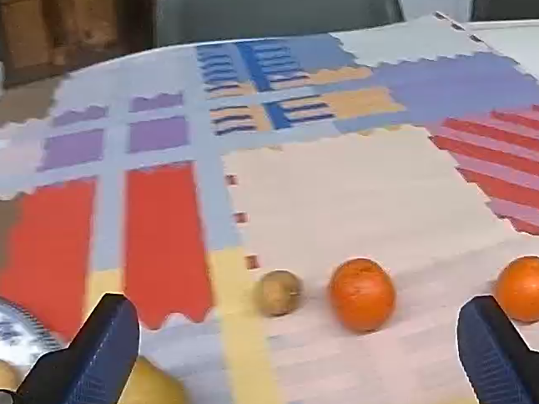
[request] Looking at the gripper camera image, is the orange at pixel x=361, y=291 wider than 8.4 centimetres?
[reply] no
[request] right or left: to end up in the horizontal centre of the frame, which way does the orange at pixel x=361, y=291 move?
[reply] left
